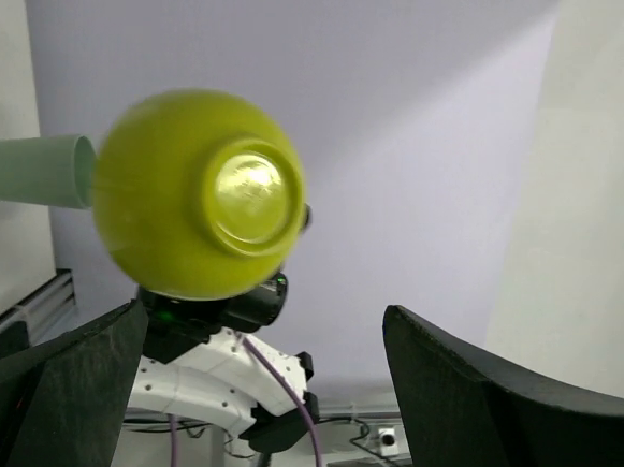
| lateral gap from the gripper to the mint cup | left by 0.262m |
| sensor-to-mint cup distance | 0.450m |
